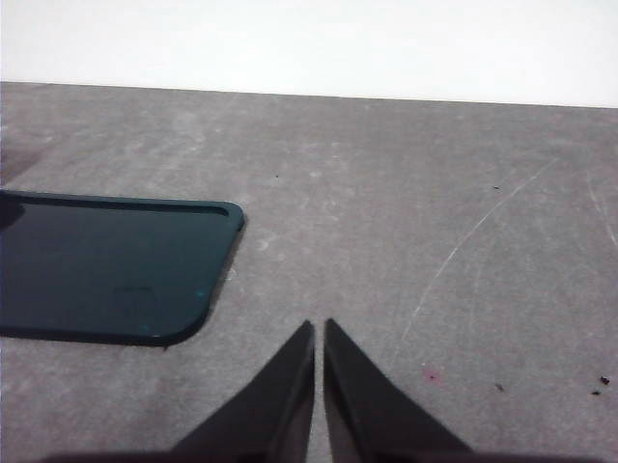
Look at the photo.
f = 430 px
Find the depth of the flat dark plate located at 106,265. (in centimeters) 32
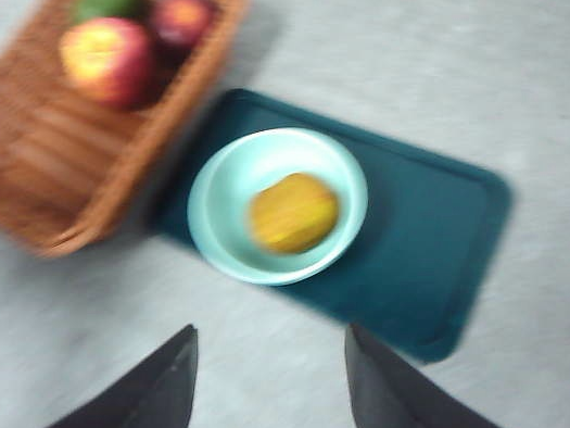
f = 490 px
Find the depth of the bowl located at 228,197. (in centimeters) 38
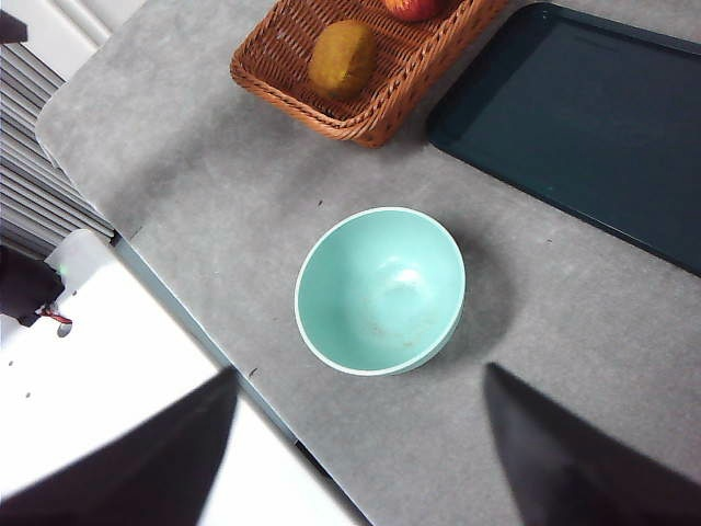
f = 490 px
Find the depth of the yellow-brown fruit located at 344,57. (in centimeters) 43
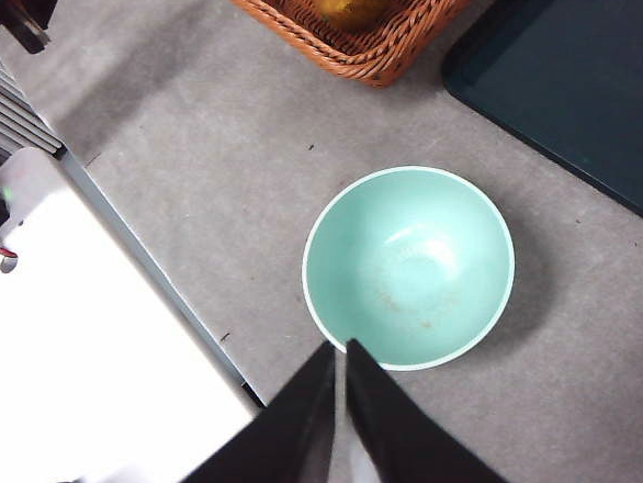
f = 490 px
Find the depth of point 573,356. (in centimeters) 28
